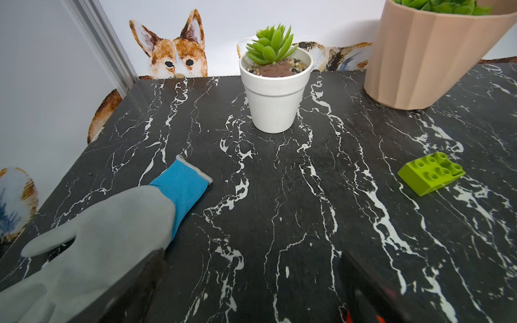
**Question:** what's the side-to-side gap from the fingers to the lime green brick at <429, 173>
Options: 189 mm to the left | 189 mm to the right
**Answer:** 189 mm to the right

